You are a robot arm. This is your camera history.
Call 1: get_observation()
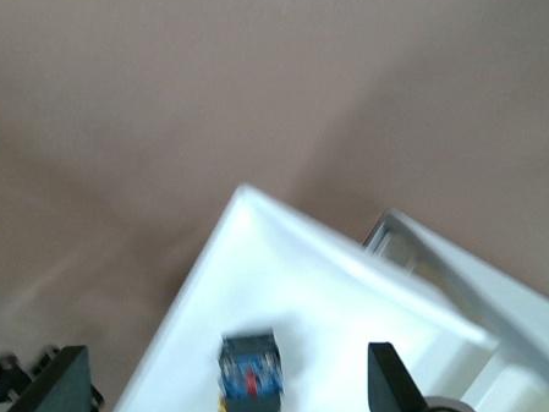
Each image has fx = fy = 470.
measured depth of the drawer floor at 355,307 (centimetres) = 30.8
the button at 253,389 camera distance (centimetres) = 29.3
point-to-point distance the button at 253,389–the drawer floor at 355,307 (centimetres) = 8.1
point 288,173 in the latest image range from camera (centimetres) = 42.2
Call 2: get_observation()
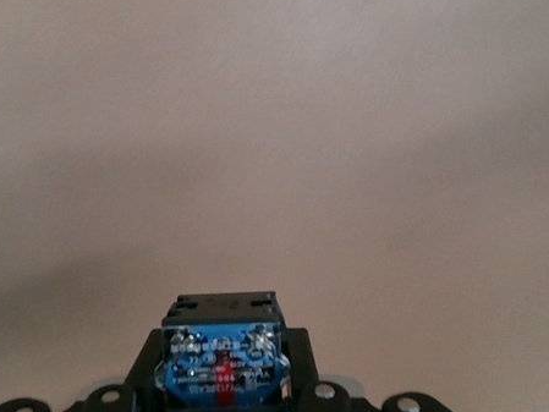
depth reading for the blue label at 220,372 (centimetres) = 12.7
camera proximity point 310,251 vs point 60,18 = point 60,18
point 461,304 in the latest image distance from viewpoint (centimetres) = 41.7
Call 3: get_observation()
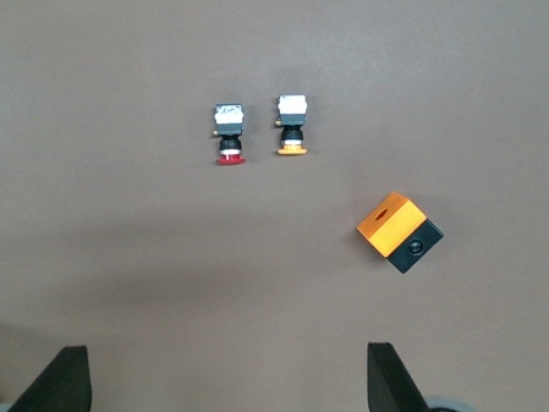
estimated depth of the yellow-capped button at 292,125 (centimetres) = 61.5
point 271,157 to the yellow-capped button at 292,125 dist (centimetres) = 5.6
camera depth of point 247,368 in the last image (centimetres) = 69.7
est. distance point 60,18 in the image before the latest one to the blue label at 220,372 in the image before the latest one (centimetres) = 29.1
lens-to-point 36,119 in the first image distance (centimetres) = 40.0
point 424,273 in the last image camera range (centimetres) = 67.8
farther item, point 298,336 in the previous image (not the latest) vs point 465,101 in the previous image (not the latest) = point 465,101 in the previous image (not the latest)
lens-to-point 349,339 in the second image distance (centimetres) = 40.9
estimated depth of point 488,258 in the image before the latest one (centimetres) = 40.9
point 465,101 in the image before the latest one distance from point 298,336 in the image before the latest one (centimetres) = 29.0
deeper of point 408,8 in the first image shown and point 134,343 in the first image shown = point 134,343 in the first image shown
